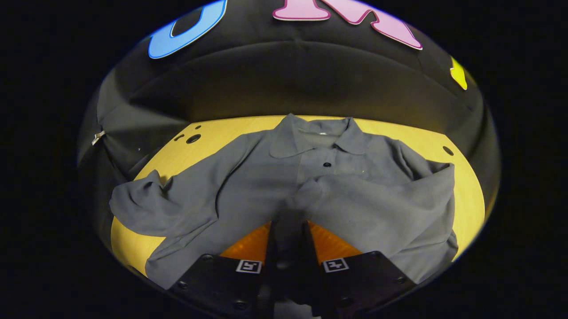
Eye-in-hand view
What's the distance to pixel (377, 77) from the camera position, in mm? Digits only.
241

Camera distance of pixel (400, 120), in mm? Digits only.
342

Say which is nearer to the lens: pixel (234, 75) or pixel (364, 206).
pixel (364, 206)

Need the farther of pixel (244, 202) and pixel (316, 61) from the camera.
pixel (316, 61)

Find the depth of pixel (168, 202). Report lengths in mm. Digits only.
182

